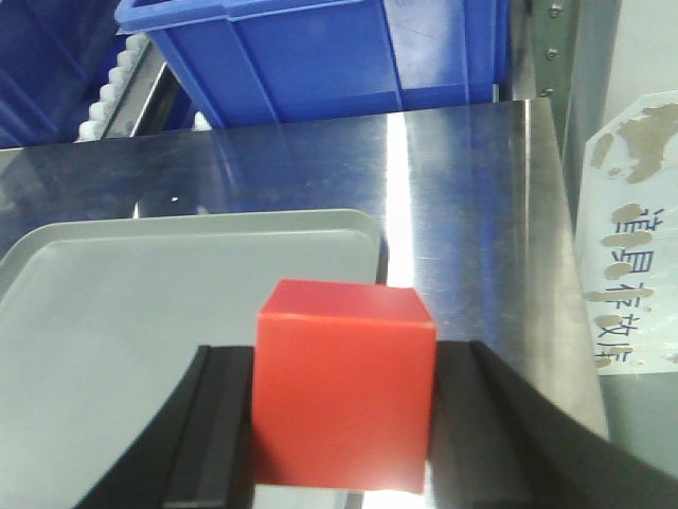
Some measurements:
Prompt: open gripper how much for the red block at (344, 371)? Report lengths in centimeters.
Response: roughly 3.4 centimeters

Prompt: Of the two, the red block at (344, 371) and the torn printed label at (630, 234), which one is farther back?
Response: the torn printed label

